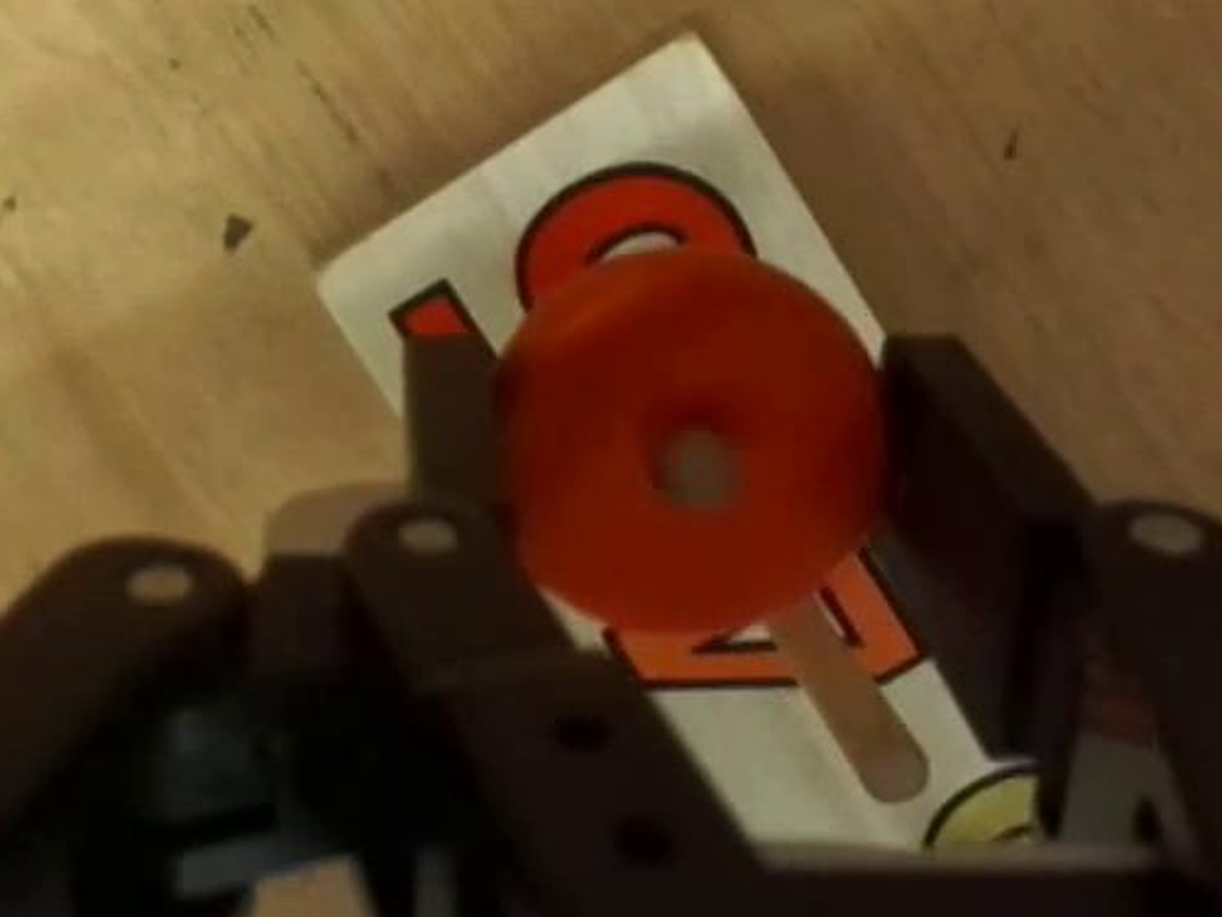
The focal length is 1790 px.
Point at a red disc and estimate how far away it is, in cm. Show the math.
Location: (690, 387)
Endpoints: (682, 249), (704, 632)
Size in pixels = √((704 - 682)² + (632 - 249)²) = 384 px
Real size ≈ 3.5 cm
Depth = focal length × real size / size in pixels = 1790 × 3.5 / 384 = 16.3 cm
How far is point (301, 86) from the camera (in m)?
0.217
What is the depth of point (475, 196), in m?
0.216
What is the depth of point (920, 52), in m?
0.216
